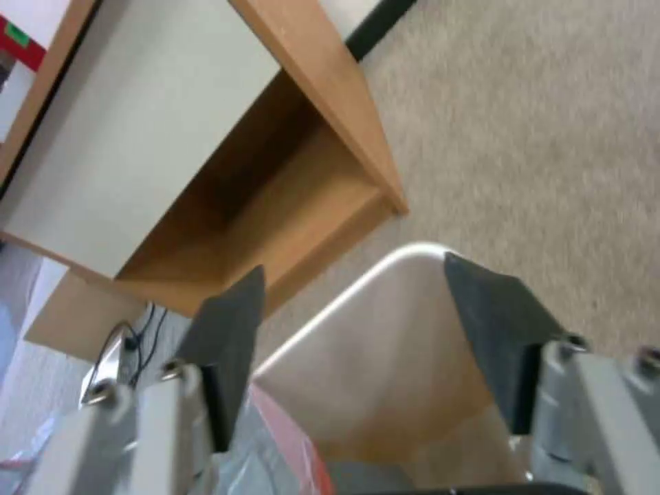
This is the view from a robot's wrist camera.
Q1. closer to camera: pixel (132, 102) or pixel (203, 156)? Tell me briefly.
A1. Between pixel (132, 102) and pixel (203, 156), the one more in the foreground is pixel (132, 102).

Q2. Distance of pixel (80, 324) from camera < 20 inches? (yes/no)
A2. No.

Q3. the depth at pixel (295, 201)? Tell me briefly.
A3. From where the picture was taken, pixel (295, 201) is about 25.4 inches away.

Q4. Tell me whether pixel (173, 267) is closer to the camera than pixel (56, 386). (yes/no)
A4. Yes.

